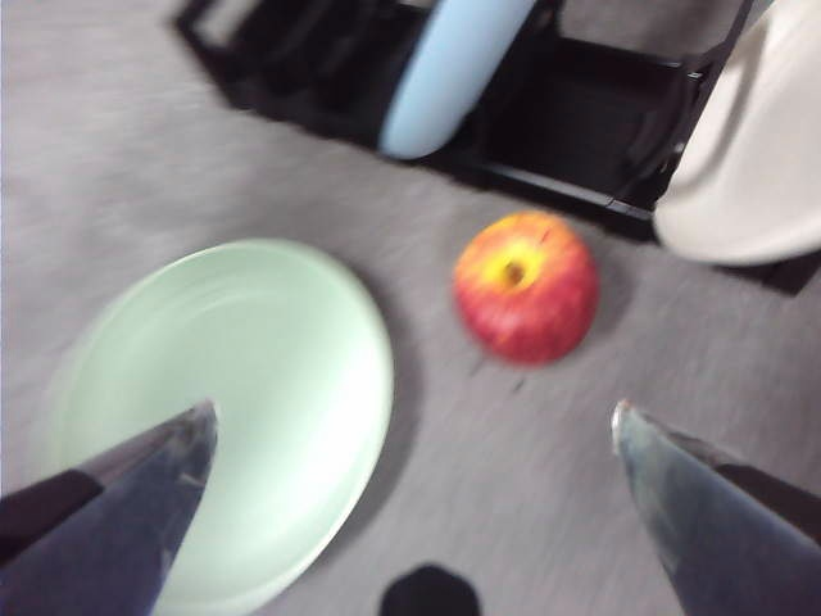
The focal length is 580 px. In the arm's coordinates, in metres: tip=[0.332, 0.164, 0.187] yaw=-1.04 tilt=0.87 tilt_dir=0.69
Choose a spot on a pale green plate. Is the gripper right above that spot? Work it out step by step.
Pale green plate: at (263, 327)
Spot straight below the gripper: (481, 520)
Offset right in the picture ≈ -0.130 m
Offset up in the picture ≈ 0.115 m
Picture right, in the arm's axes = (cos(yaw), sin(yaw)) = (cos(-1.04), sin(-1.04)) = (0.506, -0.862)
Picture up, in the arm's axes = (-sin(yaw), cos(yaw)) = (0.862, 0.506)
Move = offset right * picture right + offset up * picture up = -0.130 * (0.506, -0.862) + 0.115 * (0.862, 0.506) = (0.033, 0.170) m
New position = tip + move = (0.332, 0.164) + (0.033, 0.170) = (0.365, 0.334) m
Distance to move = sqrt(0.033^2 + 0.170^2) = 0.173 m
Lined up (within 0.02 m)? 0.173 >= 0.02, so no
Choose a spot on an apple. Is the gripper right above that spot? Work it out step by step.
Apple: at (526, 281)
Spot straight below the gripper: (481, 520)
Offset right in the picture ≈ 0.030 m
Offset up in the picture ≈ 0.095 m
Picture right, in the arm's axes = (cos(yaw), sin(yaw)) = (cos(-1.04), sin(-1.04)) = (0.506, -0.862)
Picture up, in the arm's axes = (-sin(yaw), cos(yaw)) = (0.862, 0.506)
Move = offset right * picture right + offset up * picture up = 0.030 * (0.506, -0.862) + 0.095 * (0.862, 0.506) = (0.097, 0.022) m
New position = tip + move = (0.332, 0.164) + (0.097, 0.022) = (0.429, 0.186) m
Distance to move = sqrt(0.097^2 + 0.022^2) = 0.099 m
Lined up (within 0.02 m)? 0.099 >= 0.02, so no
